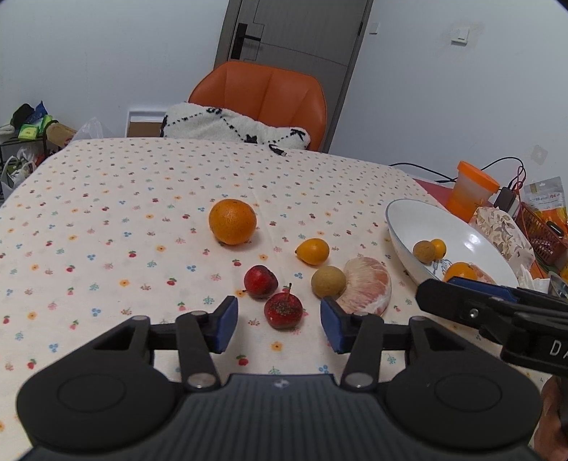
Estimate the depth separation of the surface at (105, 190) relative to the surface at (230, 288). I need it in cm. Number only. 6.3
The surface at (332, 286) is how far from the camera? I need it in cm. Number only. 19.8
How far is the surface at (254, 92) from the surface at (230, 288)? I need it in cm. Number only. 84.5
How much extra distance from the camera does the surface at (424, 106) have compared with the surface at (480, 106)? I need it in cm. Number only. 27.9
